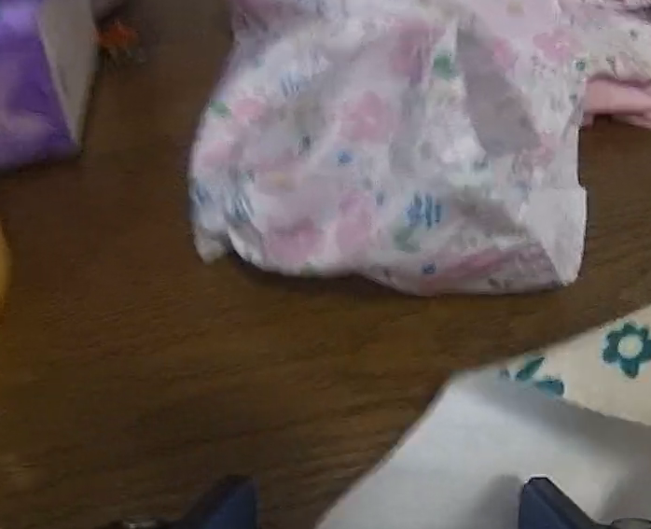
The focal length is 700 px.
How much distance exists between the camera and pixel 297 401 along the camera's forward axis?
19.5 cm

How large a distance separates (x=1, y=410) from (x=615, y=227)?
0.220 m

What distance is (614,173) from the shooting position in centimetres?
26.0

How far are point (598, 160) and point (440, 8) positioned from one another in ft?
0.289

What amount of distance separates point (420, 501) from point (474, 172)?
0.079 metres

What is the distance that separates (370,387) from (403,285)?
1.32 inches

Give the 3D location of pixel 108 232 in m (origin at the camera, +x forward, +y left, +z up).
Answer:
(0.250, 0.081, 0.013)

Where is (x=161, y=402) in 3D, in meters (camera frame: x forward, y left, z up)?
(0.198, 0.049, -0.040)

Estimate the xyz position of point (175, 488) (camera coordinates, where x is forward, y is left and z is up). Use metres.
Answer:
(0.178, 0.041, -0.059)

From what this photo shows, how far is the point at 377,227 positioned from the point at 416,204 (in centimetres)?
1.4

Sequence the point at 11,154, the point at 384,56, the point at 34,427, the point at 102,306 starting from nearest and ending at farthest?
1. the point at 384,56
2. the point at 34,427
3. the point at 102,306
4. the point at 11,154

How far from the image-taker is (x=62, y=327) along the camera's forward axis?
22.0cm

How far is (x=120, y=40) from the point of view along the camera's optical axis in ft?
1.146

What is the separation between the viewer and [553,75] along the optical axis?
23.2 centimetres

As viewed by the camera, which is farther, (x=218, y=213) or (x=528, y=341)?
(x=218, y=213)

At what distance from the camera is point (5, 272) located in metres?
0.236

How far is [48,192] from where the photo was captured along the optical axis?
0.271 m

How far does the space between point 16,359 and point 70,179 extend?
0.091 m

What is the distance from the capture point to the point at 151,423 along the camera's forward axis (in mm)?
193

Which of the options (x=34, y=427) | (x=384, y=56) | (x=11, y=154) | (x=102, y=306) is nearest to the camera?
(x=384, y=56)

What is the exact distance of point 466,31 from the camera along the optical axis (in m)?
0.158

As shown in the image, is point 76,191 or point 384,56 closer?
point 384,56

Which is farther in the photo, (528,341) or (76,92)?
(76,92)
